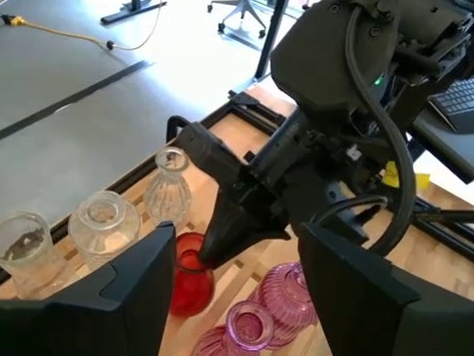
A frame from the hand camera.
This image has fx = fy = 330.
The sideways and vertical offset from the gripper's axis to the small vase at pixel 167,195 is 5.9 centimeters to the left and 9.8 centimeters down.
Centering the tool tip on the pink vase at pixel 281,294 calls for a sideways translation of 5.8 centimeters to the right.
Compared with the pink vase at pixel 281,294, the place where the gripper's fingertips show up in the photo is higher.
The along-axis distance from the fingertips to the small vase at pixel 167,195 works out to 26.7 centimeters.
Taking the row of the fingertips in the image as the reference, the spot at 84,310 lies below it.
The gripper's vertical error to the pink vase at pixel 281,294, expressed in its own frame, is 14.8 centimeters down.
